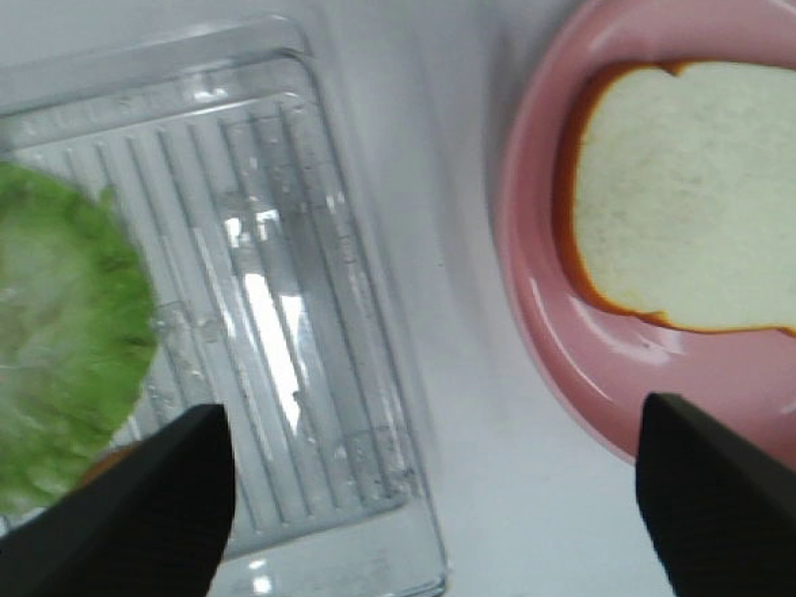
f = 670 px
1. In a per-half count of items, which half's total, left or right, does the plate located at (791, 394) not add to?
left
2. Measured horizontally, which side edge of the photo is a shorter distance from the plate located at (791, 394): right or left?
right
